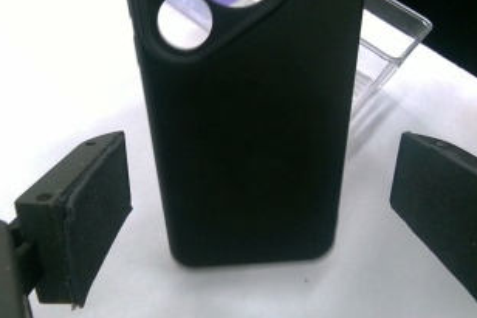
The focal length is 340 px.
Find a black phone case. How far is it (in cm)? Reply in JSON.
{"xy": [245, 115], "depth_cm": 13.4}
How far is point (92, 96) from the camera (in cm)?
23.1
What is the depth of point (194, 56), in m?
0.122
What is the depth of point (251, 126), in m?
0.137
